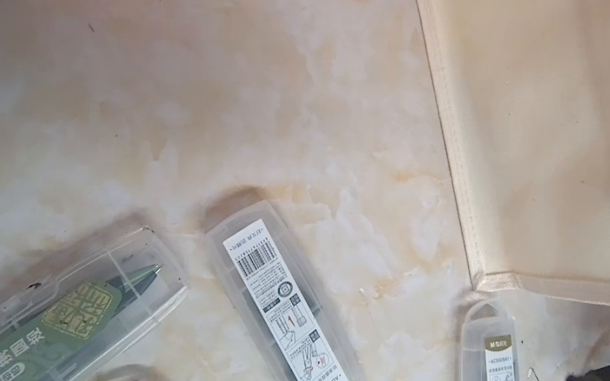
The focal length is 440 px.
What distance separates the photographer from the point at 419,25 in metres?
0.324

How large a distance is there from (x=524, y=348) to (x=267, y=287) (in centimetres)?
21.0

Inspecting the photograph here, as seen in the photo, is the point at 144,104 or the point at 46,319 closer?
the point at 46,319

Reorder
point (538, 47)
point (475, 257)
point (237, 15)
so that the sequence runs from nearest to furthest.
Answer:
point (538, 47)
point (237, 15)
point (475, 257)

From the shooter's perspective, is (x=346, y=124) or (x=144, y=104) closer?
(x=144, y=104)

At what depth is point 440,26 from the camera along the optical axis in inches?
12.48

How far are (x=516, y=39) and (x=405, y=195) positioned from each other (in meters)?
0.118

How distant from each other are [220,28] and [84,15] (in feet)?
0.241

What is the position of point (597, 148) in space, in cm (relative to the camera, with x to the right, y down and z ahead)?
(15.2, -2.1, 20.9)

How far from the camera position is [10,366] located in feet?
0.682

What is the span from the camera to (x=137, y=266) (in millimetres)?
231

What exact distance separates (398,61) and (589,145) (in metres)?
0.145

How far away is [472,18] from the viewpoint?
0.286 metres

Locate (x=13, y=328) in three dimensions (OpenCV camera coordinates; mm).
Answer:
(-125, 56, 210)

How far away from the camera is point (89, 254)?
9.38 inches

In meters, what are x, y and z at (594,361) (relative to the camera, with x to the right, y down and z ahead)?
(0.238, 0.131, 0.339)

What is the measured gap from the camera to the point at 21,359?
209 mm

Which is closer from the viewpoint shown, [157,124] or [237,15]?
[157,124]

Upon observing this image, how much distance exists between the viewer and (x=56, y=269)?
0.766ft

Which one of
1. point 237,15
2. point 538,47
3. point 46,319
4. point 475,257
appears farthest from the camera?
point 475,257

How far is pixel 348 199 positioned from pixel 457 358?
0.130 m

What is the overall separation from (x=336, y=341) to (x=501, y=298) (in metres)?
0.144

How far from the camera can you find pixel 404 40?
317 mm
